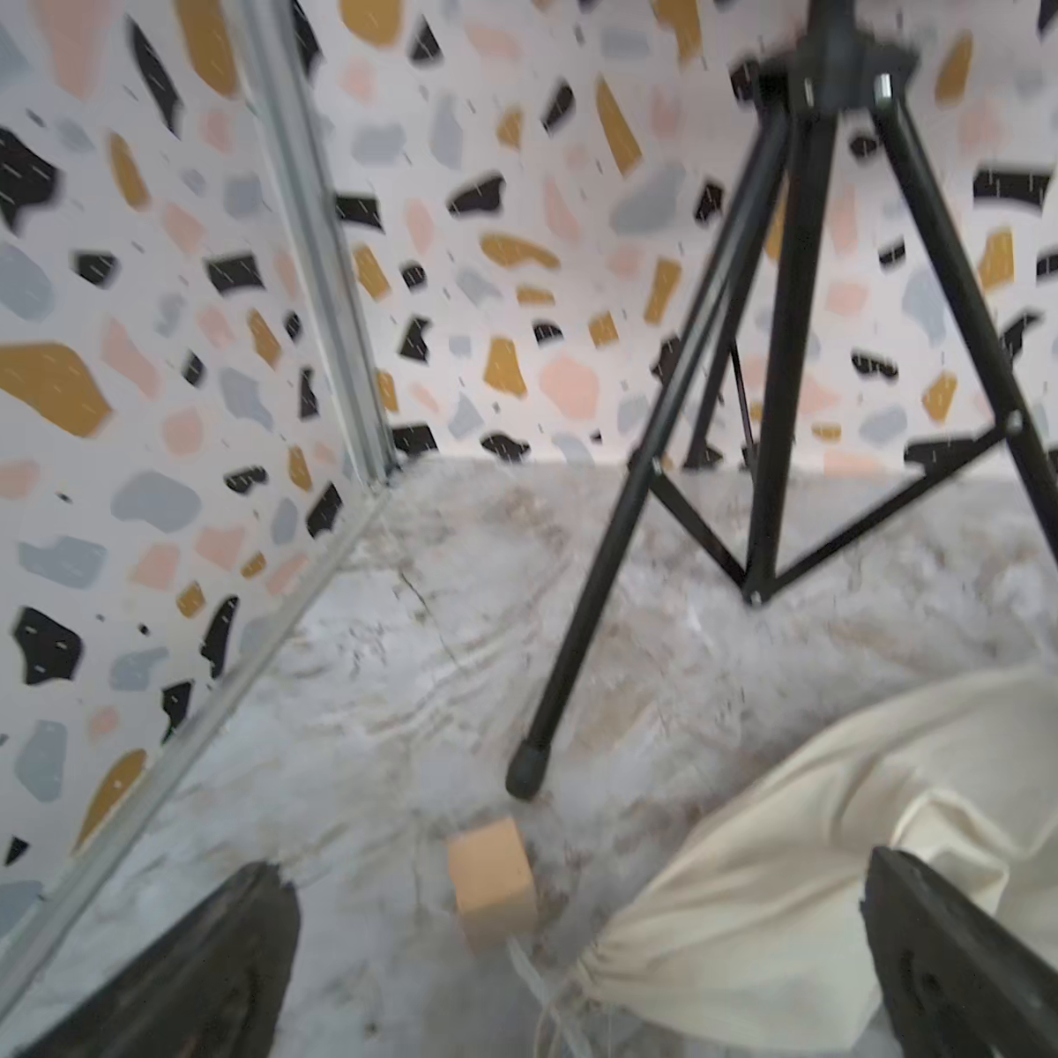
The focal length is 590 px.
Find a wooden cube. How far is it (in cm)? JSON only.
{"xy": [487, 853], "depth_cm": 22.8}
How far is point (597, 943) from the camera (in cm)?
20.9
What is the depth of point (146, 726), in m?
0.366
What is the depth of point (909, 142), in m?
0.237
